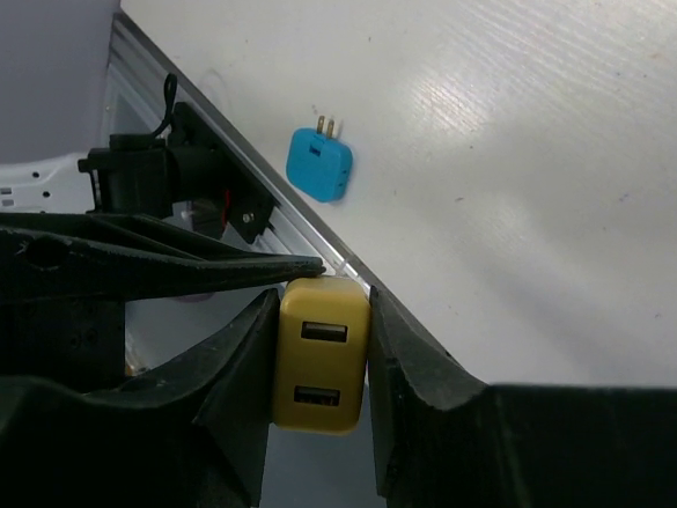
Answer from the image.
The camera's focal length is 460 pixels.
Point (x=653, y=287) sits 271 millimetres from the camera.
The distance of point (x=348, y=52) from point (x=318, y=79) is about 41 millimetres.
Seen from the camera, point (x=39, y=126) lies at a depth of 666 millimetres.
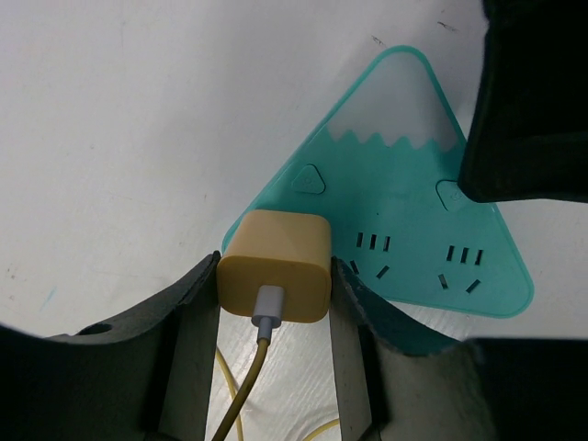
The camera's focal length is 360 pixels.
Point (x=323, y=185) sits 165 millimetres from the camera.
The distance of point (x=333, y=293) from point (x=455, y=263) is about 69 millimetres.
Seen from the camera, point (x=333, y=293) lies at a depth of 129 millimetres.
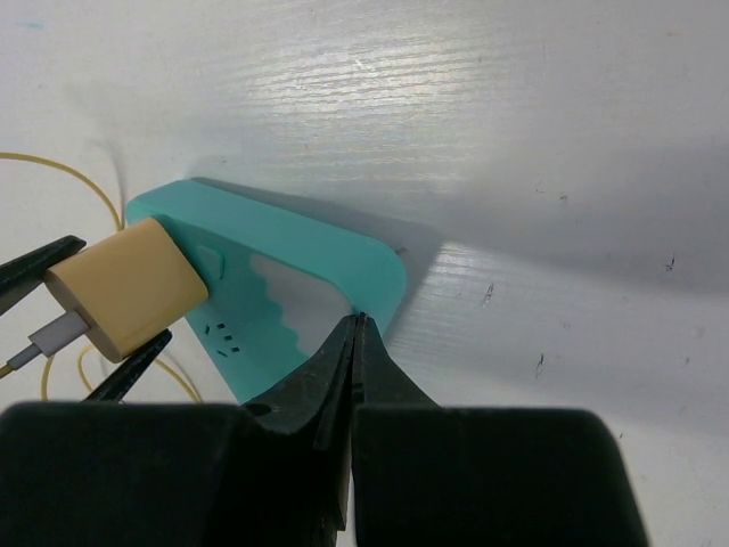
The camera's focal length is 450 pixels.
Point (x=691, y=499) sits 178 millimetres from the camera.
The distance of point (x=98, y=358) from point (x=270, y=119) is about 251 millimetres.
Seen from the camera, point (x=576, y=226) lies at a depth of 155 millimetres.
